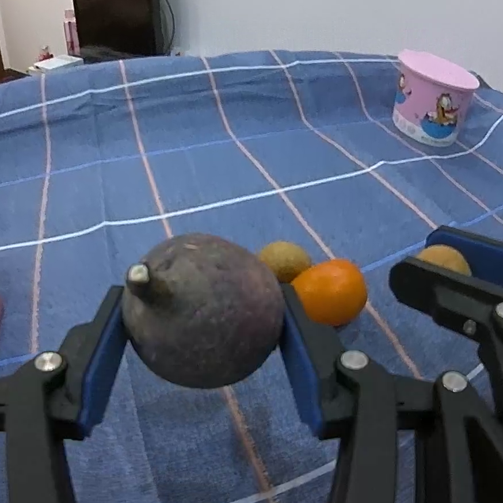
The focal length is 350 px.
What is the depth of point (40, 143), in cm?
31.9
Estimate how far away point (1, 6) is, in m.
3.16
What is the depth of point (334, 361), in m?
0.08
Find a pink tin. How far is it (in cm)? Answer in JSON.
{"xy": [436, 90], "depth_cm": 29.1}
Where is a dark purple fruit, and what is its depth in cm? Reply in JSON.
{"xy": [203, 308], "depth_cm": 8.6}
